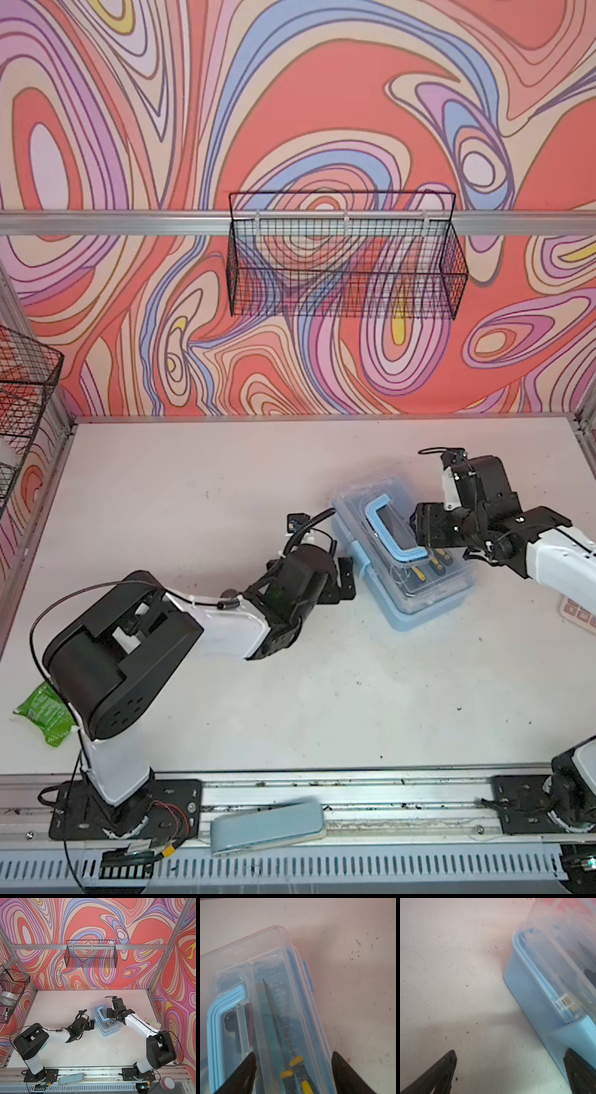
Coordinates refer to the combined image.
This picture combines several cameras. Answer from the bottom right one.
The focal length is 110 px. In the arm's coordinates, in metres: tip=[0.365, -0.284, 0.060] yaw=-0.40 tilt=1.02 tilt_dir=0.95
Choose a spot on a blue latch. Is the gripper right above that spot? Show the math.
Blue latch: pixel (589, 1033)
Where the gripper would land: (495, 1058)
Gap right in the picture: about 0.047 m
Gap up in the picture: about 0.013 m
Picture right, in the arm's axes = (cos(yaw), sin(yaw)) = (cos(-0.40), sin(-0.40)) = (0.921, -0.389)
Picture up, in the arm's axes = (-sin(yaw), cos(yaw)) = (0.389, 0.921)
Move = gap right * picture right + gap up * picture up = 0.047 * (0.921, -0.389) + 0.013 * (0.389, 0.921) = (0.048, -0.006) m
New position = tip + move = (0.365, -0.284) + (0.048, -0.006) = (0.413, -0.290) m
Length of the move = sqrt(0.048^2 + (-0.006)^2) = 0.048 m
Lined up (within 0.02 m)? 0.048 >= 0.02, so no
